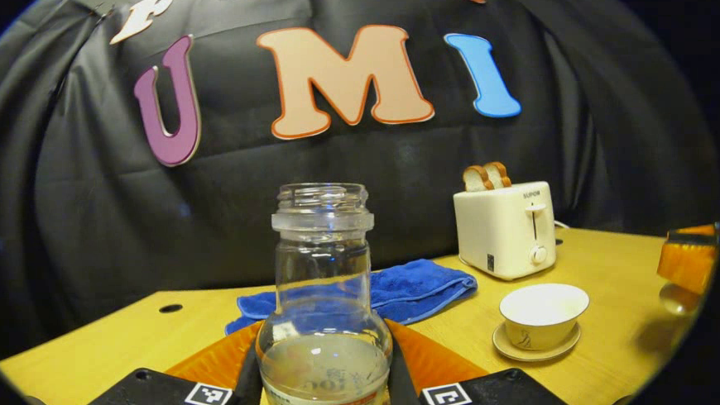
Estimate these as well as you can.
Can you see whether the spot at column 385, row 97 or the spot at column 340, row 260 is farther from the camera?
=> The spot at column 385, row 97
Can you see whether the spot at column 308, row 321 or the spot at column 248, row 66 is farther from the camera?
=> The spot at column 248, row 66
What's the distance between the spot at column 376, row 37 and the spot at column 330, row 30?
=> 11.6 centimeters
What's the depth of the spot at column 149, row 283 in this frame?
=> 47.9 centimeters
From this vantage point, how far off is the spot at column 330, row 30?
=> 52.4 centimeters
